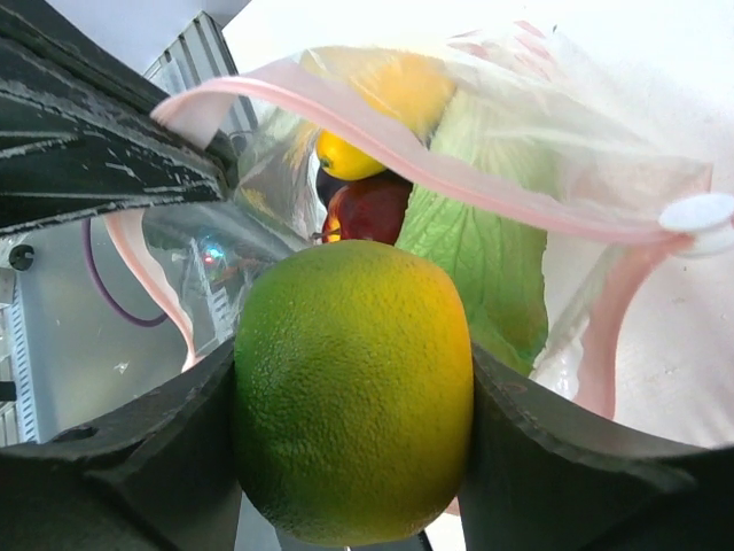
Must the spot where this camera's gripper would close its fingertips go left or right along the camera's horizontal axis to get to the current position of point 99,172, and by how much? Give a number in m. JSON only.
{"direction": "left", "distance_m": 0.059}

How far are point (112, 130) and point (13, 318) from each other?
0.769m

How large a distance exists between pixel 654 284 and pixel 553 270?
0.203 ft

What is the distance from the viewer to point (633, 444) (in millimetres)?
65

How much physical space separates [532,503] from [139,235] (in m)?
0.129

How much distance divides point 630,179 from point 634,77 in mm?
75

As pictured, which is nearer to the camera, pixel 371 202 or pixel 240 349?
pixel 240 349

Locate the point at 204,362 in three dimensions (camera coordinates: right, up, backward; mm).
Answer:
(-38, -20, -112)

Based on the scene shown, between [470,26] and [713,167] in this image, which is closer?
[713,167]

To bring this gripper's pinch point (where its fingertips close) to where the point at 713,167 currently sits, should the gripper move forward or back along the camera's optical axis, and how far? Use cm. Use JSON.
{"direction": "forward", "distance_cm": 15.8}

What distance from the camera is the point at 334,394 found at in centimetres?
8.9

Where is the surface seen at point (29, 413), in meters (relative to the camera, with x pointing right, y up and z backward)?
(-0.457, -0.186, -0.645)

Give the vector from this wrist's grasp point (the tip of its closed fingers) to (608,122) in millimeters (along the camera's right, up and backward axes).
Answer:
(171, 122, -193)

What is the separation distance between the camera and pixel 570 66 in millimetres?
364

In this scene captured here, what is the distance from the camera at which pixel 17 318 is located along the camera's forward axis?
70.3 centimetres

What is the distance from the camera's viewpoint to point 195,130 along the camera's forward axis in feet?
0.387

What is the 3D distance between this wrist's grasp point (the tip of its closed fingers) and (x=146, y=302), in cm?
49.4

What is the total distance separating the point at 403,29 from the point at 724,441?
1.298ft

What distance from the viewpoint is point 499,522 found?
88 millimetres

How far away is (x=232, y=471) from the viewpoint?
10.7cm

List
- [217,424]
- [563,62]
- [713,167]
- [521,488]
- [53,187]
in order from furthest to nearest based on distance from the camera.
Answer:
1. [563,62]
2. [713,167]
3. [53,187]
4. [217,424]
5. [521,488]

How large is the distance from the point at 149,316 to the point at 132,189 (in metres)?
0.485

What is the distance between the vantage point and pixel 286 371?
3.57 inches

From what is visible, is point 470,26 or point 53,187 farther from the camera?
point 470,26

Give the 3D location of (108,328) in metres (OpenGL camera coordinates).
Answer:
(-0.323, -0.065, -0.599)

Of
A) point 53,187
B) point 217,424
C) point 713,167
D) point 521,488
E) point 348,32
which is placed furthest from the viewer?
point 348,32

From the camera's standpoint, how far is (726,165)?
30.5cm
